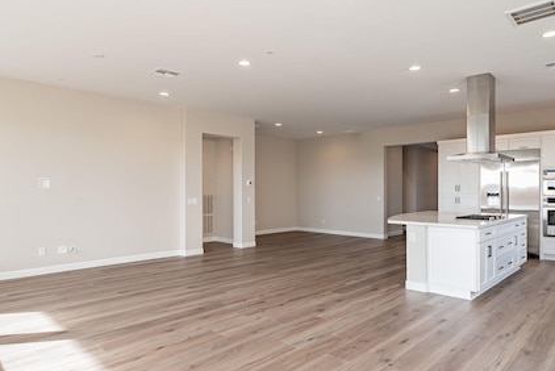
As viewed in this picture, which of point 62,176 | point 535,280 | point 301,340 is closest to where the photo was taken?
point 301,340

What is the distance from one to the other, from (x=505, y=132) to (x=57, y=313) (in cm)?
848

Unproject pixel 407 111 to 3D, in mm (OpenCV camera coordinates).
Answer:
(2724, -1552, 7638)

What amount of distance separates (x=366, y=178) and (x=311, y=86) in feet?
16.6

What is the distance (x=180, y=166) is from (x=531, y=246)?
7.13m

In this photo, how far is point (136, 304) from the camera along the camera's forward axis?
4357 millimetres

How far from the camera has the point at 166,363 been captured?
2.86 meters

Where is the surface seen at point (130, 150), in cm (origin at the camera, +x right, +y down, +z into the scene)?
(-267, -64, 691)

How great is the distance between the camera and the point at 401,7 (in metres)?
3.29

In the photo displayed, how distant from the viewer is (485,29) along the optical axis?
3.71 metres

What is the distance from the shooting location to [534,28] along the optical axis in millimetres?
3644

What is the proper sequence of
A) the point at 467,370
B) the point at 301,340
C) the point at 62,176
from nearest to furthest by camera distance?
the point at 467,370 < the point at 301,340 < the point at 62,176

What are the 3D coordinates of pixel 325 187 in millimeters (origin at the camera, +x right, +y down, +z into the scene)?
(1482, 63, 11164)

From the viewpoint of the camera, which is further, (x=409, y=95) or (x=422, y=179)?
(x=422, y=179)

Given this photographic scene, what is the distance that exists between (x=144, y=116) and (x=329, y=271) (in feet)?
14.6

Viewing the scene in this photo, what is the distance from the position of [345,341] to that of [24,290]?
171 inches

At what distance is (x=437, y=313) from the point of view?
12.7 ft

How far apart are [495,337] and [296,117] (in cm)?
607

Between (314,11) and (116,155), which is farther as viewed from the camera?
(116,155)

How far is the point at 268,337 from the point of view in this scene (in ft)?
10.9

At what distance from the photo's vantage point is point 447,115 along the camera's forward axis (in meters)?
8.01

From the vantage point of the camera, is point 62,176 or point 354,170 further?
point 354,170

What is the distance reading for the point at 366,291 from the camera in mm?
4766
